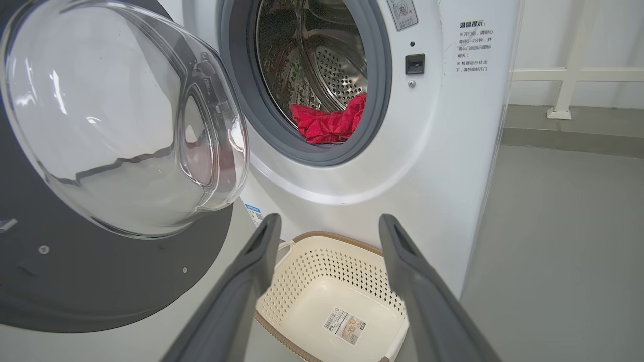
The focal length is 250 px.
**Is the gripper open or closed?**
The gripper is open.

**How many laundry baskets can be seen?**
There is one laundry basket.

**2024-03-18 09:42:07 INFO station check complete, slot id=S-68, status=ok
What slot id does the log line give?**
The slot id is S-68.

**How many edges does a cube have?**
Twelve edges

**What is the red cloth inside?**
The washing machine drum

**Verify: the basket seen at (322, 272) has smaller depth from the camera than the raised kerb seen at (573, 136). (Y/N)**
Y

**How far does point (189, 219) lie from the point of view of this shot (metres)?**
about 0.330 m

